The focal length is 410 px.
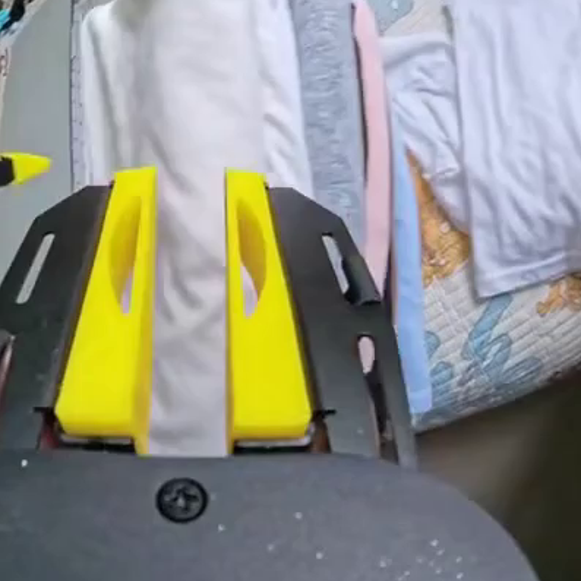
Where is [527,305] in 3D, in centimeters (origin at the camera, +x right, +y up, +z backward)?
(31.6, -3.3, -52.1)

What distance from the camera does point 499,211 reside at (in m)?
0.524

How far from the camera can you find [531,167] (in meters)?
0.487

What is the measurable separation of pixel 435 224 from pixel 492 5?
1.176 ft

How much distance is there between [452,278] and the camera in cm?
57.0

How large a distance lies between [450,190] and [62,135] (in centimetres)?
112.6

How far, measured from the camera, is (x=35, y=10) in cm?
139.9

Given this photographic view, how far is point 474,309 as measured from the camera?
0.555 meters

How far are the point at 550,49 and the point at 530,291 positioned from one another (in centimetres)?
33.1

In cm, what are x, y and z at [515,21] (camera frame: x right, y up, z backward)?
(36.5, 36.7, -49.6)

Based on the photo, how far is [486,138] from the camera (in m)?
0.523

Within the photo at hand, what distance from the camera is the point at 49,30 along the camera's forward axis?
1273 millimetres

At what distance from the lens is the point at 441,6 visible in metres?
0.567

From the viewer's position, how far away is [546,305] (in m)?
0.510

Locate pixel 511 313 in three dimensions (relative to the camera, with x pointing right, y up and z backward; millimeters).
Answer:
(297, -43, -531)
